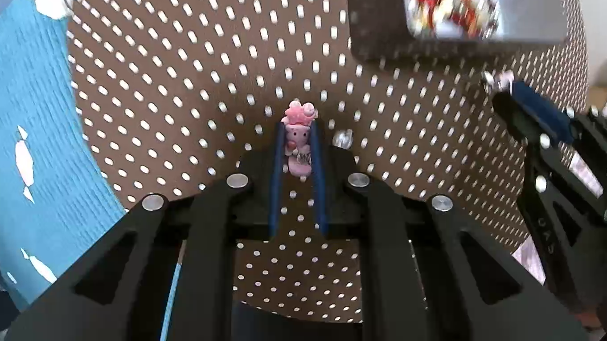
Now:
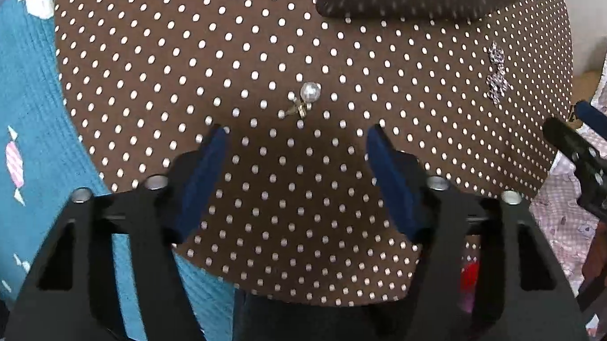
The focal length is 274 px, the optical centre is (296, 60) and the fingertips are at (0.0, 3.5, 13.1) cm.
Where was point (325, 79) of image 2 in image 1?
[356, 126]
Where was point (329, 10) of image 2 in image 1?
[365, 57]
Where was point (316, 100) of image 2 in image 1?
[348, 147]
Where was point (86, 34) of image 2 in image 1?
[102, 42]
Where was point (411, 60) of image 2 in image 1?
[439, 104]
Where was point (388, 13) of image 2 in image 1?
[421, 57]
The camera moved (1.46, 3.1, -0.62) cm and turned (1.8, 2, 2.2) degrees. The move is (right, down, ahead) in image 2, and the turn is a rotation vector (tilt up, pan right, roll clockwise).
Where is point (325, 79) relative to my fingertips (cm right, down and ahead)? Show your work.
Same point in image 1: (356, 126)
Lens distortion: small
Corrected for the turn = (356, 126) rotated by (-1.8, -2, -2.2) degrees = (349, 132)
Shift in y = 132 - 79 = 53 px
Pixels from centre = 132 - 60 = 72 px
Depth = (focal length × move down - pixels from centre × move ahead) / shift = (274 × 3.1 - 72 × (-0.62)) / 53 = (849.4 - (-44.64)) / 53 = 894.04 / 53 = 16.9 cm
Right of the camera = (x - centre x) × depth / focal length = (325 - 296) × 16.9 / 274 = 1.8 cm
Down from the camera = (y - centre y) × depth / focal length = (79 - 60) × 16.9 / 274 = 1.2 cm
Offset = (right, down, depth) - fingertips = (1.8, 1.2, 16.9) - (0.0, 3.5, 13.1) = (1.8, -2.3, 3.8) cm
Between the fingers? no
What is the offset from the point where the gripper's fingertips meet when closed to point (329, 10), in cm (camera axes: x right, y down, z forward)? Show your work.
Same point in image 1: (365, 57)
Lens distortion: small
Corrected for the turn = (365, 57) rotated by (-1.8, -2, -2.2) degrees = (355, 63)
Shift in y = 63 - 10 = 53 px
Pixels from centre = 63 - 60 = 3 px
Depth = (focal length × move down - pixels from centre × move ahead) / shift = (274 × 3.1 - 3 × (-0.62)) / 53 = (849.4 - (-1.86)) / 53 = 851.26 / 53 = 16.1 cm
Right of the camera = (x - centre x) × depth / focal length = (329 - 296) × 16.1 / 274 = 1.9 cm
Down from the camera = (y - centre y) × depth / focal length = (10 - 60) × 16.1 / 274 = -2.9 cm
Offset = (right, down, depth) - fingertips = (1.9, -2.9, 16.1) - (0.0, 3.5, 13.1) = (1.9, -6.4, 3.0) cm
Between the fingers? no
